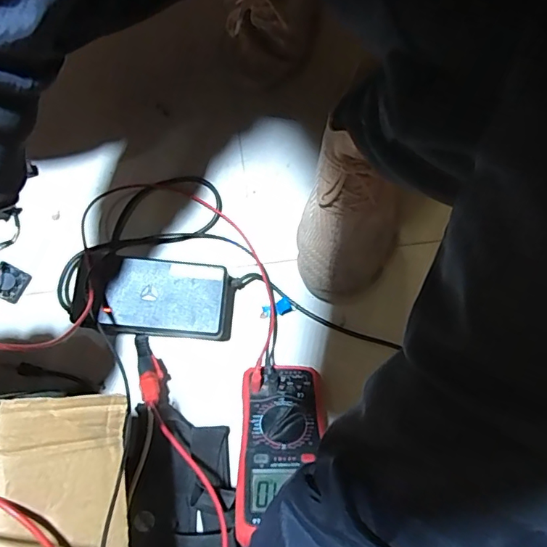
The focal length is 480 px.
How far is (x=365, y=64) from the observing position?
530mm

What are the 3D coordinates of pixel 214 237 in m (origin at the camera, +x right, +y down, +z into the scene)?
(-0.074, -0.045, 0.608)

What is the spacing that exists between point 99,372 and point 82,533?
0.220 m

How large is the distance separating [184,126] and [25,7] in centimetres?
37.3

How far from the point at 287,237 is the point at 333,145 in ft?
0.429

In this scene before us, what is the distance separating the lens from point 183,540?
509 mm

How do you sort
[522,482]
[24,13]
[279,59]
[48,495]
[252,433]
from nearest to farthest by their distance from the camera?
[522,482], [24,13], [48,495], [252,433], [279,59]

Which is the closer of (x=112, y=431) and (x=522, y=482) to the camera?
(x=522, y=482)

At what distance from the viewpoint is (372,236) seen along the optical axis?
1.840 ft

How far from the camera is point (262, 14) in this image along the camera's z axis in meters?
0.580

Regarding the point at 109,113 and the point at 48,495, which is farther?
the point at 109,113

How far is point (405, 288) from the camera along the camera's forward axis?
1.956 ft

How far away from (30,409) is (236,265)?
0.293 meters

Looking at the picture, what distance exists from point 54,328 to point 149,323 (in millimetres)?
135

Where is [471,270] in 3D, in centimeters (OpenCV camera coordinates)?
(6.0, -0.1, 14.6)

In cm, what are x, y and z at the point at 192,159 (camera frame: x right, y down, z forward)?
(-10.6, -14.9, 63.8)

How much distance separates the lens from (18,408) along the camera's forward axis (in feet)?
1.190

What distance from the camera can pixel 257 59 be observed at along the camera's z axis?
629mm

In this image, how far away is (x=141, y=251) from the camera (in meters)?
0.596

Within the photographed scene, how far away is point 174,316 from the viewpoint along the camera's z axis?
52.3cm

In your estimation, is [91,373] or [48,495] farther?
[91,373]

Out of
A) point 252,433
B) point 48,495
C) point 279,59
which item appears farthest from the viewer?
point 279,59

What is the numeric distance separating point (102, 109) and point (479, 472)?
0.609m
